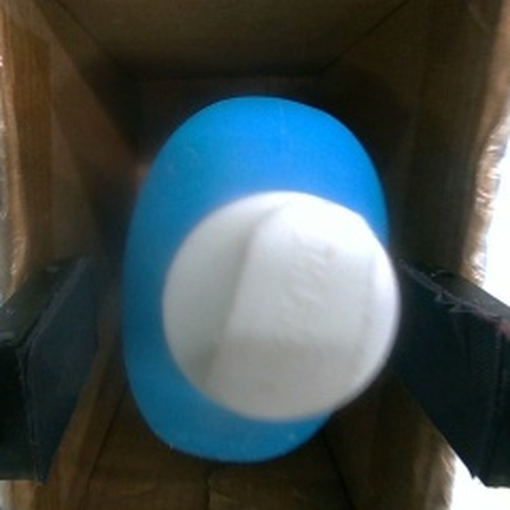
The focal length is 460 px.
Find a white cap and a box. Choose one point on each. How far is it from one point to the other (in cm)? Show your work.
White cap: pixel (281, 302), depth ≈ 6.3 cm
Box: pixel (100, 69), depth ≈ 15.8 cm
Difference in the image plane ≈ 8.3 cm
Depth difference = 15.8 - 6.3 = 9.5 cm
Total distance = √(difference in the image plane² + depth difference²) = √(8.3² + 9.5²) = 12.6 cm
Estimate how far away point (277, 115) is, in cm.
8.5
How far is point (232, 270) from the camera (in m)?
0.07
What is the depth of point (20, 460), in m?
0.07
